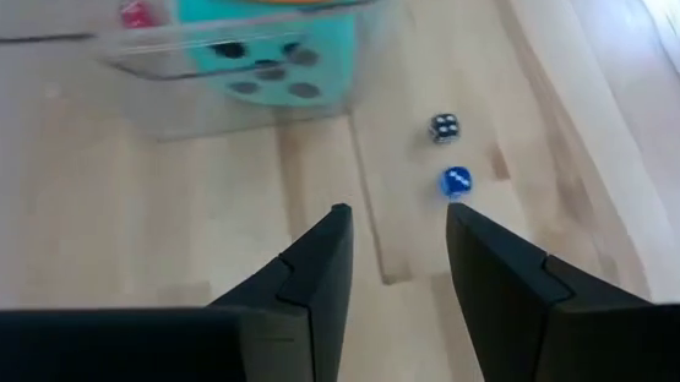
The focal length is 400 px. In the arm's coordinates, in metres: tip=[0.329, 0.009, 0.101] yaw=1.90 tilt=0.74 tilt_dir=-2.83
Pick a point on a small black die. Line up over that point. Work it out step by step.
Small black die: pixel (444, 125)
Spot straight below the gripper: (383, 275)
Offset right in the image ≈ 0.035 m
Offset up in the image ≈ 0.083 m
Image right, in the arm's axes = (cos(yaw), sin(yaw)) = (cos(1.90), sin(1.90)) = (-0.323, 0.946)
Image up, in the arm's axes = (-sin(yaw), cos(yaw)) = (-0.946, -0.323)
Move = offset right × image right + offset up × image up = 0.035 × (-0.323, 0.946) + 0.083 × (-0.946, -0.323) = (-0.090, 0.006) m
Target = tip + move = (0.329, 0.009) + (-0.090, 0.006) = (0.239, 0.015) m
Length of the move = √((-0.090)² + 0.006²) = 0.090 m
Lined up to begin with (within 0.02 m)? 0.090 ≥ 0.02, so no
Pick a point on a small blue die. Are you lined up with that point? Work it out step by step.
Small blue die: pixel (455, 184)
Spot straight below the gripper: (383, 275)
Offset right in the image ≈ 0.039 m
Offset up in the image ≈ 0.048 m
Image right, in the arm's axes = (cos(yaw), sin(yaw)) = (cos(1.90), sin(1.90)) = (-0.323, 0.946)
Image up, in the arm's axes = (-sin(yaw), cos(yaw)) = (-0.946, -0.323)
Move = offset right × image right + offset up × image up = 0.039 × (-0.323, 0.946) + 0.048 × (-0.946, -0.323) = (-0.058, 0.021) m
Target = tip + move = (0.329, 0.009) + (-0.058, 0.021) = (0.271, 0.030) m
Length of the move = √((-0.058)² + 0.021²) = 0.062 m
Lined up (within 0.02 m)? 0.062 ≥ 0.02, so no
